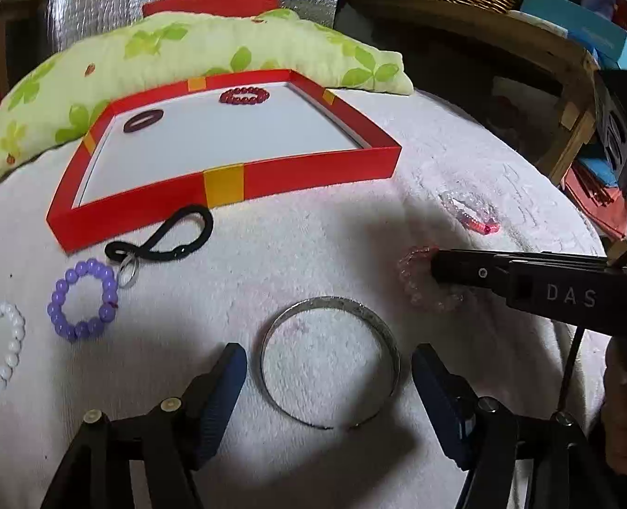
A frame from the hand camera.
- Is the green leaf-print pillow at (187, 48) further away from the camera than the red tray at (224, 183)?
A: No
B: Yes
- B
- What depth would a depth sensor at the camera report for the point at (348, 368)?
A: 121 mm
B: 61 mm
C: 31 mm
- A
- the depth at the point at (303, 396)?
A: 59 mm
B: 111 mm
C: 205 mm
D: 32 mm
- B
- Quick one: the point at (322, 417) nearer the lens than the point at (169, 234)?
A: Yes
B: No
- A
- which is nearer, the point at (497, 379) or the point at (124, 160)
A: the point at (497, 379)
B: the point at (124, 160)
- A
- what depth is the point at (452, 118) at
A: 433 mm
B: 228 mm
- A
- The red tray at (224, 183) to the green leaf-print pillow at (187, 48), how far?
A: 299 mm
B: 191 mm
- A
- How far would I have to move to get from the point at (452, 118) to the point at (322, 417) in a straight line?
A: 519 mm
B: 836 mm
- A
